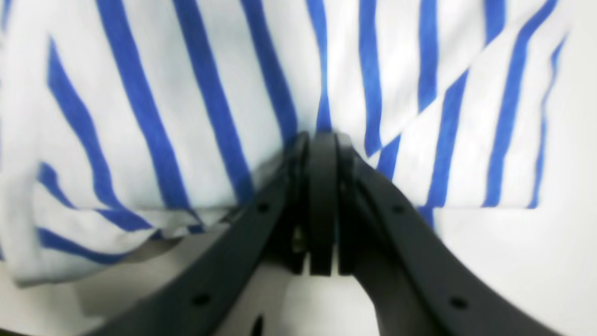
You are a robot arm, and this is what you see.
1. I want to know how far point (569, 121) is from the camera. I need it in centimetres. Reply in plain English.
The range from the camera to point (569, 121) is 11.6 centimetres.
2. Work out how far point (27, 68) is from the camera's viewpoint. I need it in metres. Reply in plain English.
The camera is separated from point (27, 68) by 0.119 metres.
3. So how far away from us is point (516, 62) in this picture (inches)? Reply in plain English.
From where the picture was taken, point (516, 62) is about 4.4 inches away.
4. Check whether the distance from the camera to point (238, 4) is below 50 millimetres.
no
